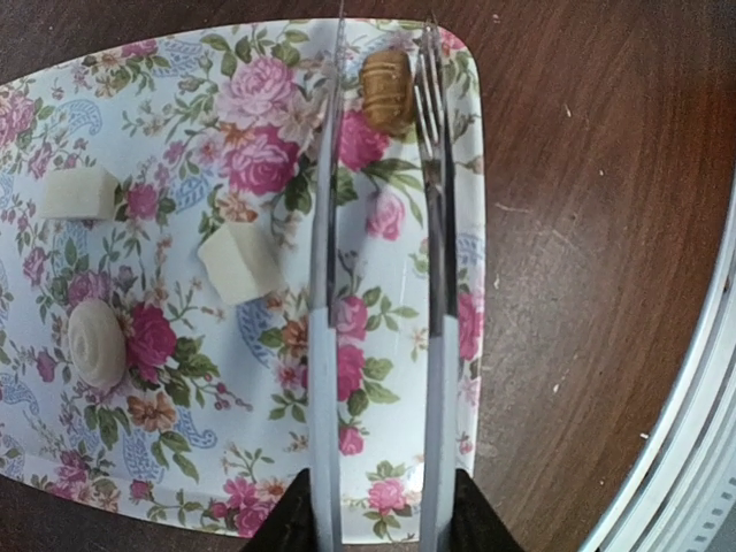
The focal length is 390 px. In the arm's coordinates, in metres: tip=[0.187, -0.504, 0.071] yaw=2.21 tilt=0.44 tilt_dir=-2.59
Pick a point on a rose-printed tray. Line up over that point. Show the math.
Rose-printed tray: at (202, 117)
Spot straight below the gripper: (376, 422)
Error right in the picture ≈ -0.074 m
Error up in the picture ≈ 0.125 m
Picture right, in the arm's axes = (cos(yaw), sin(yaw)) = (cos(2.21), sin(2.21)) = (-0.597, 0.803)
Picture up, in the arm's axes = (-sin(yaw), cos(yaw)) = (-0.803, -0.597)
Move = error right × picture right + error up × picture up = -0.074 × (-0.597, 0.803) + 0.125 × (-0.803, -0.597) = (-0.056, -0.134) m
Goal = tip + move = (0.187, -0.504) + (-0.056, -0.134) = (0.131, -0.638) m
Distance to move = √((-0.056)² + (-0.134)²) = 0.145 m
Lined up to begin with (within 0.02 m)? 0.145 ≥ 0.02, so no
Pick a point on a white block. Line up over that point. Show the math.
White block: at (81, 192)
Spot straight below the gripper: (376, 422)
Error right in the picture ≈ -0.122 m
Error up in the picture ≈ 0.092 m
Picture right, in the arm's axes = (cos(yaw), sin(yaw)) = (cos(2.21), sin(2.21)) = (-0.597, 0.803)
Picture up, in the arm's axes = (-sin(yaw), cos(yaw)) = (-0.803, -0.597)
Move = error right × picture right + error up × picture up = -0.122 × (-0.597, 0.803) + 0.092 × (-0.803, -0.597) = (-0.001, -0.153) m
Goal = tip + move = (0.187, -0.504) + (-0.001, -0.153) = (0.186, -0.657) m
Distance to move = √((-0.001)² + (-0.153)²) = 0.153 m
Lined up to begin with (within 0.02 m)? 0.153 ≥ 0.02, so no
